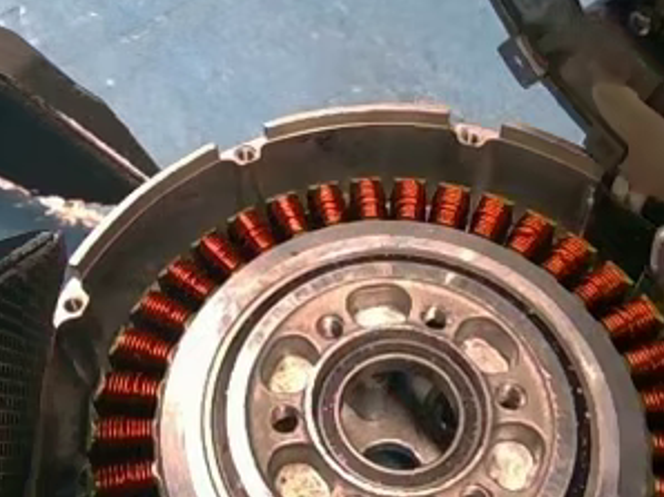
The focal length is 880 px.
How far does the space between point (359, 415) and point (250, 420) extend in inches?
0.46

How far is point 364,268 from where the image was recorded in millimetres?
101

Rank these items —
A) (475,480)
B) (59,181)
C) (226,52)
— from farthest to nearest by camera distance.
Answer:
(226,52), (59,181), (475,480)

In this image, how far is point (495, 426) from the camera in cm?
9.5

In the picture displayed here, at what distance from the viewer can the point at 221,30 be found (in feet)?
0.637

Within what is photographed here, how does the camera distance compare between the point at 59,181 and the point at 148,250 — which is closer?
the point at 148,250

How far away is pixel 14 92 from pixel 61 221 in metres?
0.031

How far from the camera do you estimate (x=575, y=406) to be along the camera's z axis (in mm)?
98

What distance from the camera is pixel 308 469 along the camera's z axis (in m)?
0.096

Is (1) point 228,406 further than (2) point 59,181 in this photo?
No

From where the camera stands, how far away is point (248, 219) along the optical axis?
0.108m

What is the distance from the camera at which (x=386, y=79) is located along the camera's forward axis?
0.615 ft

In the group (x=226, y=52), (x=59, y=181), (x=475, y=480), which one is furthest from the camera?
(x=226, y=52)

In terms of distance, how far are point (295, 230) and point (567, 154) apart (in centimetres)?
3.5

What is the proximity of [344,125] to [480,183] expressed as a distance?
0.064 ft

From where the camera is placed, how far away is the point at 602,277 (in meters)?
0.105

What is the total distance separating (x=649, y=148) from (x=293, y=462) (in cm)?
5.5

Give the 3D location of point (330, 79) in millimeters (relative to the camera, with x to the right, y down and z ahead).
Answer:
(0, -37, 187)

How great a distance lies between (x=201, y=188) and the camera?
0.361 feet

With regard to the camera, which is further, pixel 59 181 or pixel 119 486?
pixel 59 181

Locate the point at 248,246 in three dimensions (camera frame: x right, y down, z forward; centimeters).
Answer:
(-1.0, 0.0, 10.6)

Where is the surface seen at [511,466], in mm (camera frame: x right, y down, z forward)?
(18, 23, 95)
